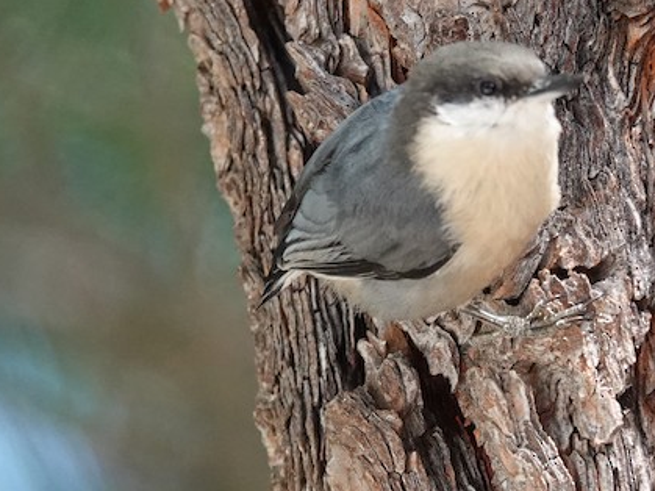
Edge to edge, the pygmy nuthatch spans 52 millimetres.
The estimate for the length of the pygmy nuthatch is 92 millimetres.
